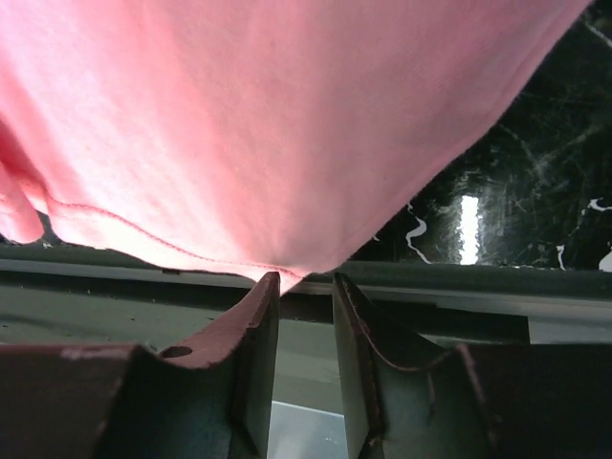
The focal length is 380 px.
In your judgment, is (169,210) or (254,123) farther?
(169,210)

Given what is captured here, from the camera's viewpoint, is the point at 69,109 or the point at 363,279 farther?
the point at 363,279

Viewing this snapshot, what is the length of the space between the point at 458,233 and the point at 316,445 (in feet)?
1.035

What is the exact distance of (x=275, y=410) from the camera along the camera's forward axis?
289 millimetres

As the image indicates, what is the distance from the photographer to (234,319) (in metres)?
0.096

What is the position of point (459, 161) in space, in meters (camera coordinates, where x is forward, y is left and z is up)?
(0.085, -0.034, 0.017)

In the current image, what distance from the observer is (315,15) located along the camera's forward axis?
2.74 inches

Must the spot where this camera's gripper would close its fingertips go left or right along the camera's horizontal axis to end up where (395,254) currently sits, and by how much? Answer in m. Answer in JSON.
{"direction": "right", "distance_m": 0.028}

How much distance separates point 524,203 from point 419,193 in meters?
0.025

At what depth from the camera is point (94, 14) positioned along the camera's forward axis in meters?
0.082

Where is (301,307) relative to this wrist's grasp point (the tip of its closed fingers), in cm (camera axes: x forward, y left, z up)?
(1.9, 0.2, -1.4)

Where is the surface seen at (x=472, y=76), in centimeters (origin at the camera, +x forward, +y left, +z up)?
(6.9, -3.0, 2.9)

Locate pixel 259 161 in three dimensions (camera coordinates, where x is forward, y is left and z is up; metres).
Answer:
(0.101, 0.014, 0.020)

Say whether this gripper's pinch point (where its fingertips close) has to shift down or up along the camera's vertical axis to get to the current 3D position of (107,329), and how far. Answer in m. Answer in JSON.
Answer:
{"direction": "down", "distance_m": 0.046}

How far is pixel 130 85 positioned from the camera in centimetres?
9.4

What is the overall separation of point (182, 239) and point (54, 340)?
26.7cm

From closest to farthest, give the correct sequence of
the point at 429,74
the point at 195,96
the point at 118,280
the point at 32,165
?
the point at 429,74 → the point at 195,96 → the point at 32,165 → the point at 118,280

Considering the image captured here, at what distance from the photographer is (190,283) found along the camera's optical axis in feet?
0.631

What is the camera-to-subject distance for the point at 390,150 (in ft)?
0.281

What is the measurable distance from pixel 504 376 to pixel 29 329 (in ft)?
1.265

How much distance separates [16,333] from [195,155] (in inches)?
13.61

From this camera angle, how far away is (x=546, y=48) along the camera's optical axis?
0.208 ft

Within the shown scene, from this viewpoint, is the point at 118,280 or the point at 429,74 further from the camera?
the point at 118,280

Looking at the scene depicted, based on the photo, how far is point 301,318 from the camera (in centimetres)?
16.6

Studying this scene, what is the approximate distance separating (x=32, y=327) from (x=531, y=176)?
0.370 meters

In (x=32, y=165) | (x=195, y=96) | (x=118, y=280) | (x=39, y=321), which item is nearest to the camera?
(x=195, y=96)

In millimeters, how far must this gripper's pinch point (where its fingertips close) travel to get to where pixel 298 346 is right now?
52
